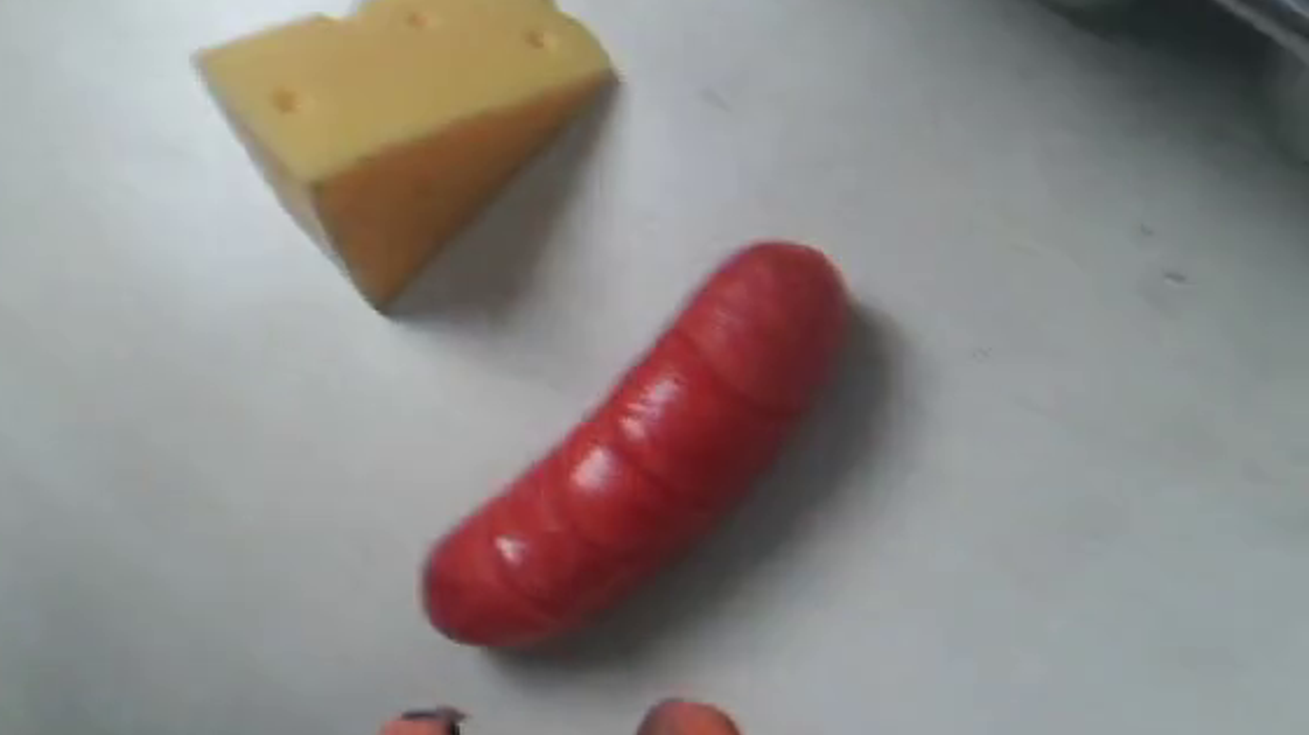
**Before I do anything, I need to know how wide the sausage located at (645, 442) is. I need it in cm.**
About 2.8 cm, judging by the image.

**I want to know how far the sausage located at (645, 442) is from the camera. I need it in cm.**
Approximately 18.6 cm.

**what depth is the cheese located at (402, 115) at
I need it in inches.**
7.8 in.

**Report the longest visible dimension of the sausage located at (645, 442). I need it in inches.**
3.6 in or so.

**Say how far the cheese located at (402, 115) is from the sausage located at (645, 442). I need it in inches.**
approx 2.8 in

